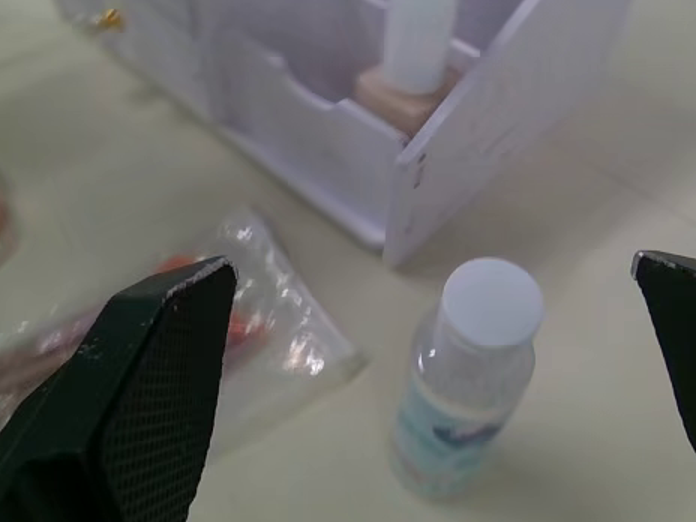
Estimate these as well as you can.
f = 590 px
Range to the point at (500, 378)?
approximately 137 mm
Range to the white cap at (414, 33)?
approximately 195 mm
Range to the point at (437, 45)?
approximately 195 mm
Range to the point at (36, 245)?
approximately 265 mm
